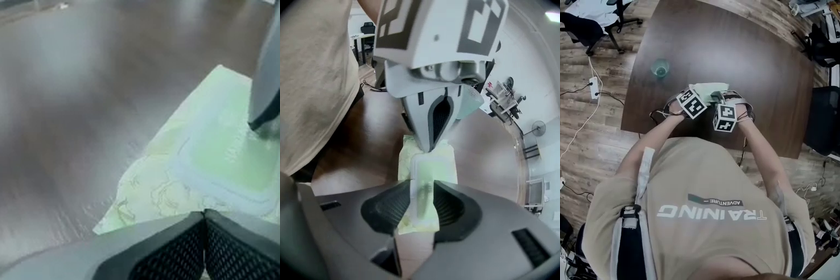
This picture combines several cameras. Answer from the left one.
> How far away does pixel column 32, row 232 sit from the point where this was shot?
15.6 cm
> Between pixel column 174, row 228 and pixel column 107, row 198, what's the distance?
8.7 cm
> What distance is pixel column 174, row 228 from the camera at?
9.4 cm
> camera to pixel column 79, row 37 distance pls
34.9 cm
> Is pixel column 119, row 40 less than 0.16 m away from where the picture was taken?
No
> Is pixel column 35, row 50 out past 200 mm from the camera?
Yes
